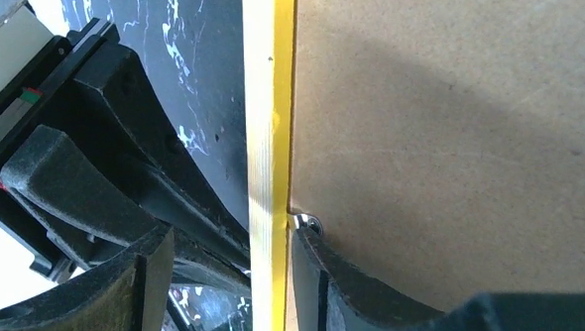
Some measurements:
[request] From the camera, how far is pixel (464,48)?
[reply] Approximately 8.6 centimetres.
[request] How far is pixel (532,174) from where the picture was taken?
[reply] Approximately 8.4 centimetres.
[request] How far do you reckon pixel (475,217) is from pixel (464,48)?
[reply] Approximately 3.6 centimetres.
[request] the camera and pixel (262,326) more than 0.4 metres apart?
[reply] No.
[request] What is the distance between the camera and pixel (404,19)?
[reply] Approximately 9.5 centimetres.
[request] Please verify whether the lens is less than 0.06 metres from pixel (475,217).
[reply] No.
